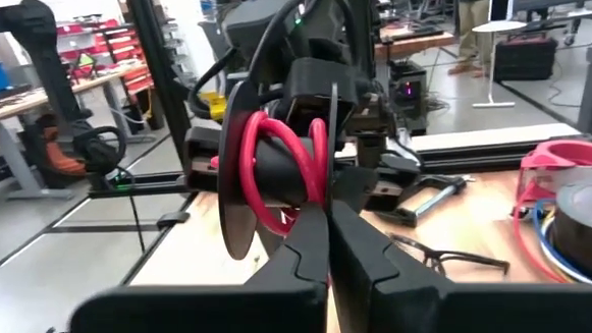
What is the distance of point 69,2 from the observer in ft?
13.306

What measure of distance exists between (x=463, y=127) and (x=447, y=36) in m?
1.053

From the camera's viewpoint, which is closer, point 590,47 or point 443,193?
point 443,193

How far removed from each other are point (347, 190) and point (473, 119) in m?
3.005

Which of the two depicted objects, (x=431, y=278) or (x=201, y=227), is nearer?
(x=431, y=278)

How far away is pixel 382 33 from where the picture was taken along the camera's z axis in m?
2.254

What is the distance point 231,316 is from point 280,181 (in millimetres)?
90

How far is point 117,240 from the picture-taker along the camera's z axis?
2032mm

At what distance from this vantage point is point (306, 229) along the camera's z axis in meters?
0.082

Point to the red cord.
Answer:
(249, 169)

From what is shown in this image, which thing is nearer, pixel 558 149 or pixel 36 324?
pixel 558 149

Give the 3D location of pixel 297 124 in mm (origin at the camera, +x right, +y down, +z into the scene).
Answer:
(1, -31, 242)

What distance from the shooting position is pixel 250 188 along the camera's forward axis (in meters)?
0.121

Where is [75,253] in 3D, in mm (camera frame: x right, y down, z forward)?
(-1335, 525, 1977)

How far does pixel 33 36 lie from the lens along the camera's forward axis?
1.854 feet

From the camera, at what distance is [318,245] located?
0.073 metres

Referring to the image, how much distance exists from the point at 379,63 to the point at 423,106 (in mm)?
759

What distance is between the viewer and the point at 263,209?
0.124 m
